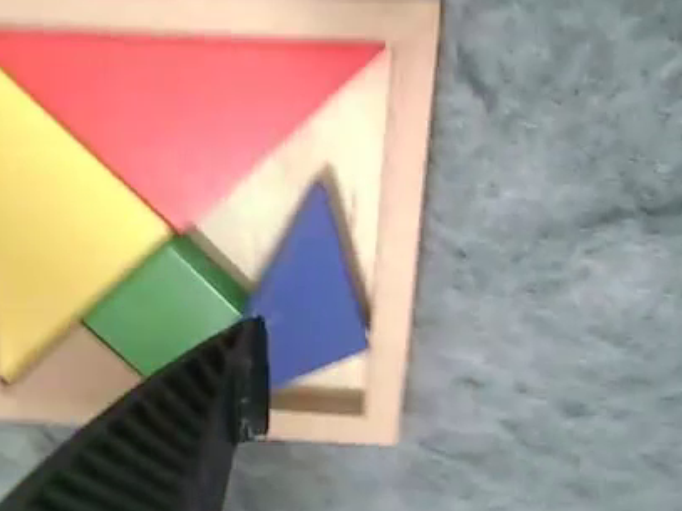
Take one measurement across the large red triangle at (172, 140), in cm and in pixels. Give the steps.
True span ≈ 4.4 cm
Edges: (169, 221), (176, 37)
Apparent span = √((176 − 169)² + (221 − 37)²) = 184 px
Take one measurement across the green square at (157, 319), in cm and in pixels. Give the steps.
True span ≈ 3.6 cm
Edges: (119, 355), (216, 265)
Apparent span = √((216 − 119)² + (355 − 265)²) = 132 px
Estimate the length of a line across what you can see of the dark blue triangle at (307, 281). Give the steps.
True span ≈ 2.8 cm
Edges: (248, 300), (351, 269)
Apparent span = √((351 − 248)² + (300 − 269)²) = 108 px
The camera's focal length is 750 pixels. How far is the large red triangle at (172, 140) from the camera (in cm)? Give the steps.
Depth = focal length × true span / apparent span = 750 × 4.4 / 184 = 17.9 cm
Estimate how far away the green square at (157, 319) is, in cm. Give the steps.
Depth = focal length × true span / apparent span = 750 × 3.6 / 132 = 20.5 cm
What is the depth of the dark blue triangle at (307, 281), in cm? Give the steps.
Depth = focal length × true span / apparent span = 750 × 2.8 / 108 = 19.4 cm
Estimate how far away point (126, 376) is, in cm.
20.6
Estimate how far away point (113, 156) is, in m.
0.181
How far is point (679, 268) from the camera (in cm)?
19.4
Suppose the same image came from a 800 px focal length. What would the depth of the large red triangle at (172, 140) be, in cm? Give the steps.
Depth = focal length × true span / apparent span = 800 × 4.4 / 184 = 19.1 cm
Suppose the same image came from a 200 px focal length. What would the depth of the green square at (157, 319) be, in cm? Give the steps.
Depth = focal length × true span / apparent span = 200 × 3.6 / 132 = 5.5 cm
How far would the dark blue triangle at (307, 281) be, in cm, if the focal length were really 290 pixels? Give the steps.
Depth = focal length × true span / apparent span = 290 × 2.8 / 108 = 7.5 cm
